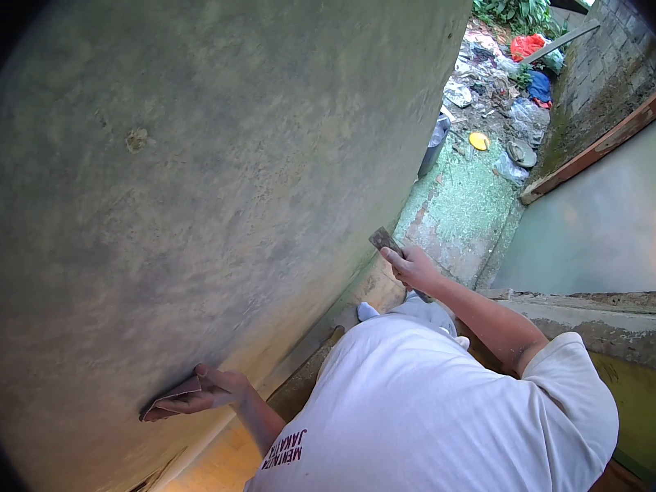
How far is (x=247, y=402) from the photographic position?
304 millimetres

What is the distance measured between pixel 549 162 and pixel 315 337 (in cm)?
180.2

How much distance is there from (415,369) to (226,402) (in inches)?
9.93

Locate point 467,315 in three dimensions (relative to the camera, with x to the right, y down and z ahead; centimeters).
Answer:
(23.6, 11.6, 36.7)

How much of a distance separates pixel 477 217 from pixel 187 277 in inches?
63.41

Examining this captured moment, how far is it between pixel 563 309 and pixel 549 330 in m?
0.077

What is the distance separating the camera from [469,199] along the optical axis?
1.396 metres

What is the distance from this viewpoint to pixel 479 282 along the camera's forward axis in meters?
1.297

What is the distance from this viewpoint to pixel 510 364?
295mm

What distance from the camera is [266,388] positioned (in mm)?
1459

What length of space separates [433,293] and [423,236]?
3.522 ft

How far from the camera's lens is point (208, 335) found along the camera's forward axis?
0.748 ft

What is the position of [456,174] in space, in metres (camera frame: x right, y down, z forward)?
(0.833, -0.479, 1.442)

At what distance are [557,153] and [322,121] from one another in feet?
5.130

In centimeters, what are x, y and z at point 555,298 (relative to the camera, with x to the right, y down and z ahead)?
(72.3, 15.7, 54.1)

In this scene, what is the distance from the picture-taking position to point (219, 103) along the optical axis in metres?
0.084

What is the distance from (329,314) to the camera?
1.414 m

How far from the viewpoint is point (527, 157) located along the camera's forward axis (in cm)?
126.5
